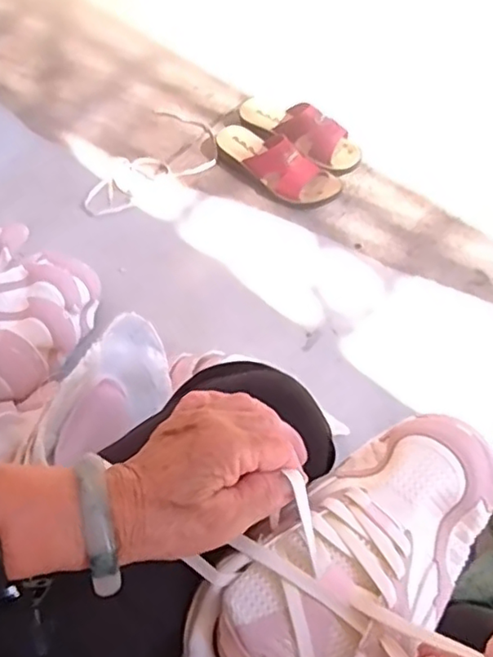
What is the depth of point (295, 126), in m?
0.994
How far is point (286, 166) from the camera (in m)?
0.950
